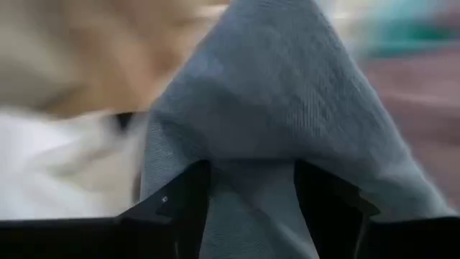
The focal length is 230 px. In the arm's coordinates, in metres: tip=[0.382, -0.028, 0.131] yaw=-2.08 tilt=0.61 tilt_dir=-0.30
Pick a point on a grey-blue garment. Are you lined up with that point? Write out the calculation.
Grey-blue garment: at (266, 108)
Going straight down, the gripper lands at: (257, 169)
Gap right in the picture ≈ 0.006 m
Gap up in the picture ≈ 0.023 m
Picture right, in the arm's axes = (cos(yaw), sin(yaw)) = (cos(-2.08), sin(-2.08)) = (-0.487, -0.873)
Picture up, in the arm's axes = (-sin(yaw), cos(yaw)) = (0.873, -0.487)
Move = gap right × picture right + gap up × picture up = 0.006 × (-0.487, -0.873) + 0.023 × (0.873, -0.487) = (0.017, -0.016) m
Target = tip + move = (0.382, -0.028) + (0.017, -0.016) = (0.399, -0.044) m
Distance to move = √(0.017² + (-0.016)²) = 0.023 m
Lined up (within 0.02 m)? 0.023 ≥ 0.02, so no
